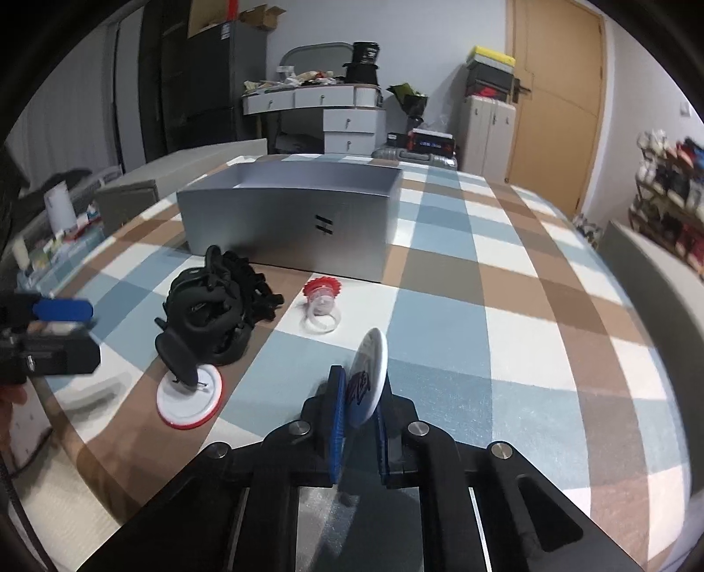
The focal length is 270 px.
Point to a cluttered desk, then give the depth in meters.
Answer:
[313, 97], 1.303 meters

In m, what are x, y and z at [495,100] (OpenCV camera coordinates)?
(0.815, -1.230, 1.124)

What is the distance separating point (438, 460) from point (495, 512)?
0.02 meters

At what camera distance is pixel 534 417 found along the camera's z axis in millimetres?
113

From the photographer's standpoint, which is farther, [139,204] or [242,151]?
[242,151]

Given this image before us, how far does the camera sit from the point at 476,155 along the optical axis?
51.47 inches

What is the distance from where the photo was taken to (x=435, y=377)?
134mm

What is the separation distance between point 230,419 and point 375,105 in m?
1.82

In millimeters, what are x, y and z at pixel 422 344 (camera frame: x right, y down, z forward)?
(36, 22, 152)

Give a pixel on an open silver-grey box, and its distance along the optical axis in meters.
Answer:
(291, 220), 0.176 meters

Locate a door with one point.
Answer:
(555, 101)

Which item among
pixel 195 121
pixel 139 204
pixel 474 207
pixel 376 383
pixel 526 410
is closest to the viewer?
pixel 376 383

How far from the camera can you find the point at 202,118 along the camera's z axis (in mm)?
1455

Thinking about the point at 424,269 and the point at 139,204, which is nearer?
the point at 424,269

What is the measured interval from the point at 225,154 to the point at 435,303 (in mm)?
567

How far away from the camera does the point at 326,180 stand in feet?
0.80

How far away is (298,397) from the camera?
0.12 metres

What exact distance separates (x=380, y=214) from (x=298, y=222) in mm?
57

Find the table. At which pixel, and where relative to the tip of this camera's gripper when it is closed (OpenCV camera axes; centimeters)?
(506, 330), offset (9.6, -2.0, 3.2)

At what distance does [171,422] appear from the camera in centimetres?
10.0

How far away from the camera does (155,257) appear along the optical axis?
219 millimetres

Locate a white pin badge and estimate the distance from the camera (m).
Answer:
[368,374], 0.100 m
